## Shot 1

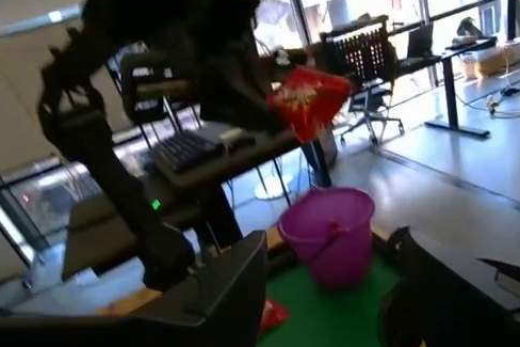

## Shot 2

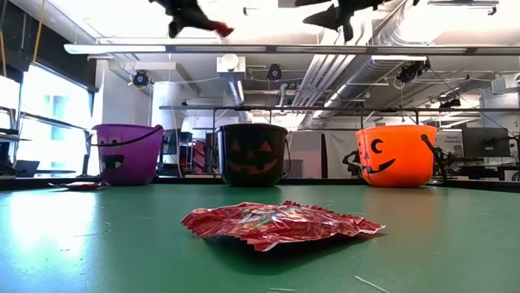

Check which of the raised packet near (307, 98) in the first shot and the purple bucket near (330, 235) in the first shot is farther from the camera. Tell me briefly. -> The purple bucket.
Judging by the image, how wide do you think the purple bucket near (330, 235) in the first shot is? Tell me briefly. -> About 0.145 metres.
